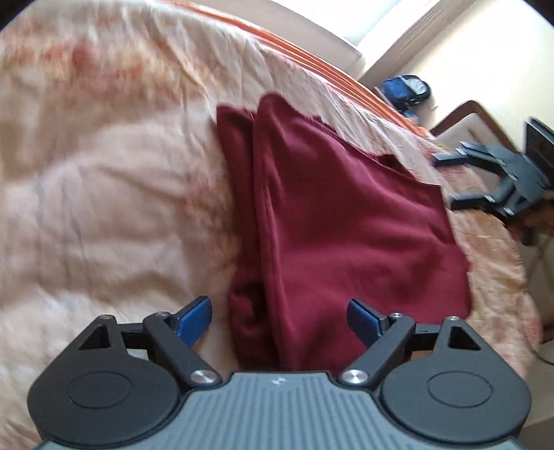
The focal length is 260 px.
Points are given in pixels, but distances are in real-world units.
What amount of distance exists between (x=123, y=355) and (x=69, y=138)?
0.487 feet

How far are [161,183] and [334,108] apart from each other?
0.998 feet

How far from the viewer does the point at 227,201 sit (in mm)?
185

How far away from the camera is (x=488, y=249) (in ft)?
2.148

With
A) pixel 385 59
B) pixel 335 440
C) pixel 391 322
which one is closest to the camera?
pixel 335 440

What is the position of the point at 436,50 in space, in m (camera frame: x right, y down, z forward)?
(1.642, -1.858, 1.820)

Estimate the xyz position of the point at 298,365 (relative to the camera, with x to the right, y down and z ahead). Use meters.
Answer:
(0.013, 0.086, 0.140)

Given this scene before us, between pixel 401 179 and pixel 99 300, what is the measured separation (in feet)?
1.296

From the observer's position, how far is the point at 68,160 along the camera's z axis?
4.61 inches

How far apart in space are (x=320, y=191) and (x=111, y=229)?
176mm

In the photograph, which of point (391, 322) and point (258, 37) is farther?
point (258, 37)

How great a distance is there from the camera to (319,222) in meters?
0.219

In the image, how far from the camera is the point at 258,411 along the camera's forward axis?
0.046 metres

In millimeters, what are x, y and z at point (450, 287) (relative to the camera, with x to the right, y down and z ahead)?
(256, 88, 307)

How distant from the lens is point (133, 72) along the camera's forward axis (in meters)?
0.168

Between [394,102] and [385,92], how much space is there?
0.513ft

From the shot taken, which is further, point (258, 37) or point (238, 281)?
point (258, 37)

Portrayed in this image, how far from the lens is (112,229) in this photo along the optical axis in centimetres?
12.1

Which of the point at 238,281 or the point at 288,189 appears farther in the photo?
the point at 288,189

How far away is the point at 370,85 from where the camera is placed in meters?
2.357

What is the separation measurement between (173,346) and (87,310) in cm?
6.3

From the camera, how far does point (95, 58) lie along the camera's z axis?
0.146m

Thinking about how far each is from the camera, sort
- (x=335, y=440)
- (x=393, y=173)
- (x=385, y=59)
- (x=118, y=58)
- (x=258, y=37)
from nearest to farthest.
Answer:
(x=335, y=440)
(x=118, y=58)
(x=393, y=173)
(x=258, y=37)
(x=385, y=59)
